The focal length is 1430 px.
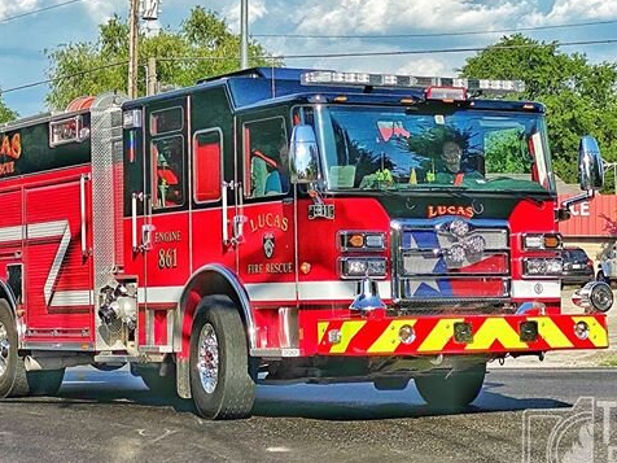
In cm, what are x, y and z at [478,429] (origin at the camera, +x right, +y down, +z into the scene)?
(134, 155, 1126)

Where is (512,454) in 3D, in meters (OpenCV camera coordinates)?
(1.39, 1.52, 9.82)

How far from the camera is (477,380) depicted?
13.3 m

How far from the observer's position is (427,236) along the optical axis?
11729 millimetres

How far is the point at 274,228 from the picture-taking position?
1193 centimetres

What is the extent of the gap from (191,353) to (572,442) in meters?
4.06

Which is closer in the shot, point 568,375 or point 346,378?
point 346,378

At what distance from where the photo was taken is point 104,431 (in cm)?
1230

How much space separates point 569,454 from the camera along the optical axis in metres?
9.64

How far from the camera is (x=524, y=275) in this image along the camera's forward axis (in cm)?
1221

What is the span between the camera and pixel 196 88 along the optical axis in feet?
42.8

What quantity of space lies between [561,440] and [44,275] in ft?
22.6

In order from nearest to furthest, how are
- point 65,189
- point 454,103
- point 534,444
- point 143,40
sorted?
point 534,444
point 454,103
point 65,189
point 143,40

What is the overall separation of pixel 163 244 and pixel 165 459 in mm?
3546

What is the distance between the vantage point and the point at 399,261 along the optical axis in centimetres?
1160

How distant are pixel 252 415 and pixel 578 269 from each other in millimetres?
32981

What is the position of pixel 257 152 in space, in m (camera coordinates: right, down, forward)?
(-0.44, -0.67, 12.20)

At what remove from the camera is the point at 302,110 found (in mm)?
11730

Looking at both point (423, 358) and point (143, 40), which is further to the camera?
point (143, 40)

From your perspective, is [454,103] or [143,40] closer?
[454,103]

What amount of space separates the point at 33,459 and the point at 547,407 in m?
4.66

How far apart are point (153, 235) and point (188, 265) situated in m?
0.71

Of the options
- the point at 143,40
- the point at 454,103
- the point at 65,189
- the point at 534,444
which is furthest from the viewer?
the point at 143,40
